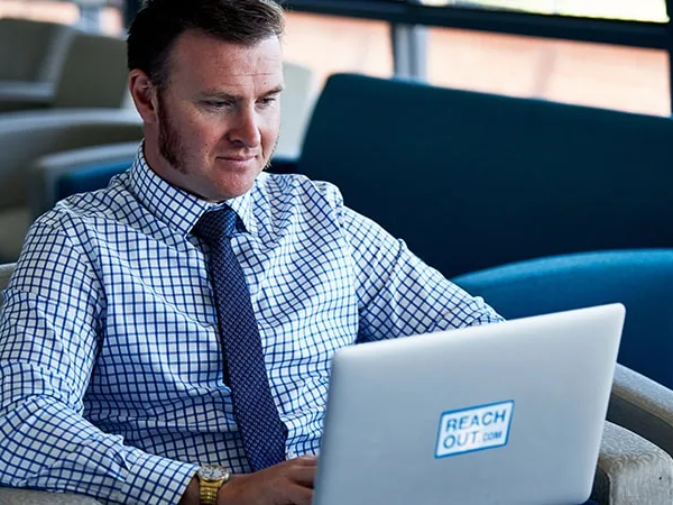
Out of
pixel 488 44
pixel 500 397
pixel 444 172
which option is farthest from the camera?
pixel 488 44

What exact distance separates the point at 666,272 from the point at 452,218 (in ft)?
2.38

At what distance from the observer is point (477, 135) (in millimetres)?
3387

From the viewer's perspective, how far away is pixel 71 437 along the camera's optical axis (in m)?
1.81

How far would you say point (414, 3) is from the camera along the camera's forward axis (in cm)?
476

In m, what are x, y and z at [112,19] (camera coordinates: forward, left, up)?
(7.76, 1.28, 1.33)

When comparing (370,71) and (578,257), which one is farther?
(370,71)

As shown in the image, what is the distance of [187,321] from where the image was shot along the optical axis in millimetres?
2036

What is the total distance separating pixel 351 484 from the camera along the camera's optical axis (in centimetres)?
156

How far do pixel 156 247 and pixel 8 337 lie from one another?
29 cm

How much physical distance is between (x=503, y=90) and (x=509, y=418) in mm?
3358

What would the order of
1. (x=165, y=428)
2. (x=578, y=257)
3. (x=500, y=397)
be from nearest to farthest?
(x=500, y=397)
(x=165, y=428)
(x=578, y=257)

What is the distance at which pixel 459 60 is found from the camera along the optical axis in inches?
193

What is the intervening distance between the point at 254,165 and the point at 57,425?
49cm

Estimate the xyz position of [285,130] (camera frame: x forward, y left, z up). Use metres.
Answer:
(4.58, 0.17, 0.41)

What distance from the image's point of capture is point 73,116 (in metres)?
4.89

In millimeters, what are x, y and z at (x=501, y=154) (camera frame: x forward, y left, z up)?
(3316, -406, 241)

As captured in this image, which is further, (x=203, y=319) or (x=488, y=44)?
(x=488, y=44)

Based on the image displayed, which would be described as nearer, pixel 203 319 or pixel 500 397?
pixel 500 397

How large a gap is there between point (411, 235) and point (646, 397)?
1313mm

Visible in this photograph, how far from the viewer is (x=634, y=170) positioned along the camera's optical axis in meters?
3.04

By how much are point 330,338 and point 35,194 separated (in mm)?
2327

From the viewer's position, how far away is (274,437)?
2.04m
